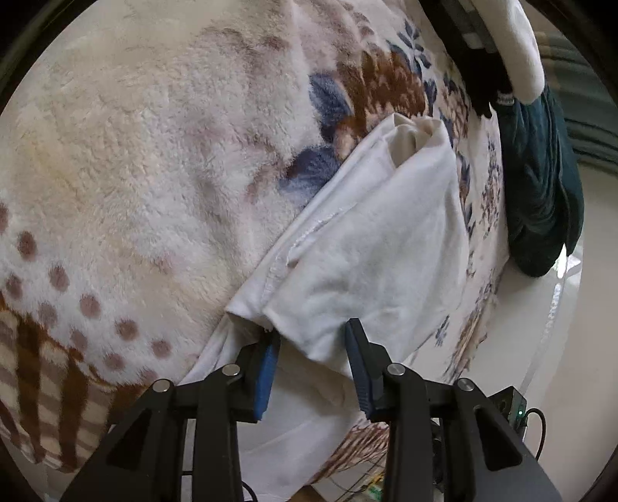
Guess how far the white garment at (371, 247) is from the lens. Give it in centimetres. A rough figure will do. It may not be in the frame, in which case answer "n/a". -> 12
Is a fleecy patterned blanket visible? -> Yes
